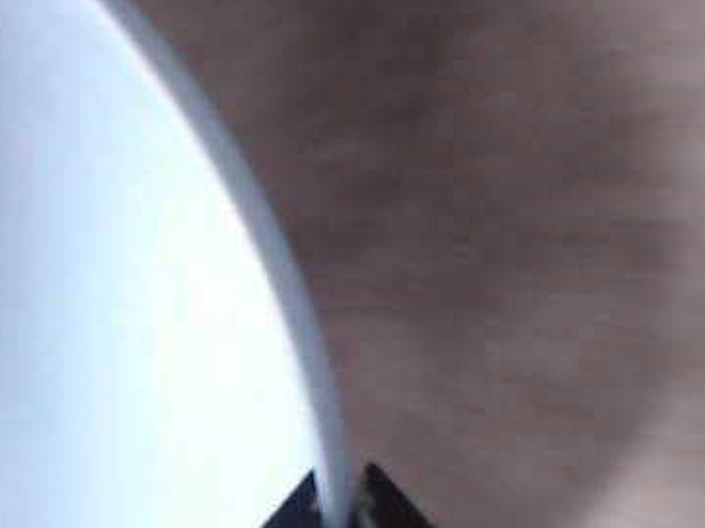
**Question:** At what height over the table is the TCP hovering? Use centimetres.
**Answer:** I'd estimate 6.2 centimetres.

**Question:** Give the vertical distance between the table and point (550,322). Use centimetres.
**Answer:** It's 0.0 centimetres up.

